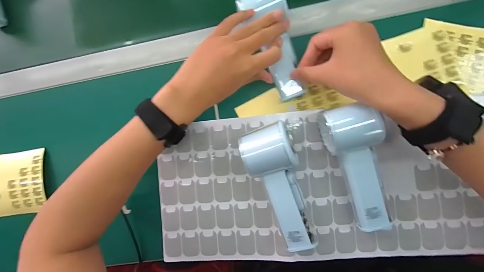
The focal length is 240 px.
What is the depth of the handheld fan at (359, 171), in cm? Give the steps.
Edge pixels: (348, 105), (372, 231)
Real span ≈ 15.5 cm
Apparent span = sqrt((372 - 348)^2 + (231 - 105)^2) = 128 px
Distance from the camera = focal length * real span / apparent span = 240 * 15.5 / 128 = 29.1 cm
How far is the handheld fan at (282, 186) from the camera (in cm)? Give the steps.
Edge pixels: (258, 129), (306, 249)
Real span ≈ 16.1 cm
Apparent span = sqrt((306 - 258)^2 + (249 - 129)^2) = 129 px
Distance from the camera = focal length * real span / apparent span = 240 * 16.1 / 129 = 30.0 cm
